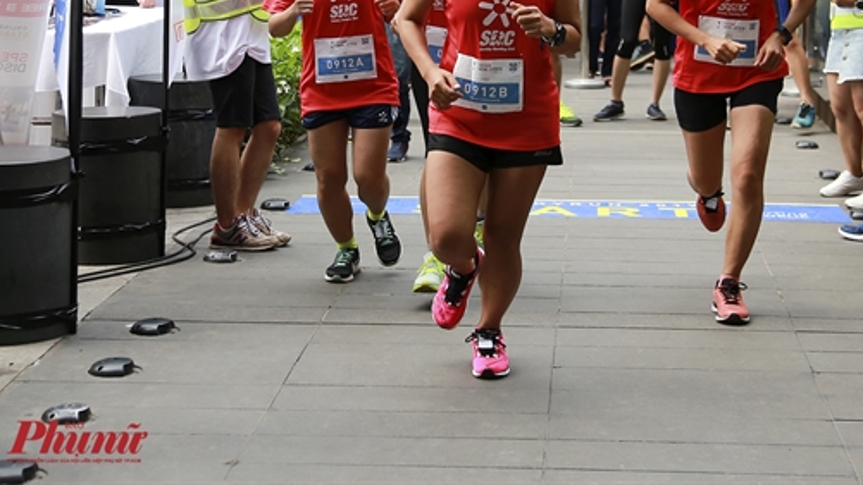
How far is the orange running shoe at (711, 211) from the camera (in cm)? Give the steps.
Edges: (716, 191), (716, 232)
Real size across the line of sight ≈ 17.8 cm
Apparent size = 232 − 191 = 41 px
Focal length ≈ 1650 px
Distance = focal length × real size ÷ apparent size = 1650 × 17.8 ÷ 41 = 716.3 cm
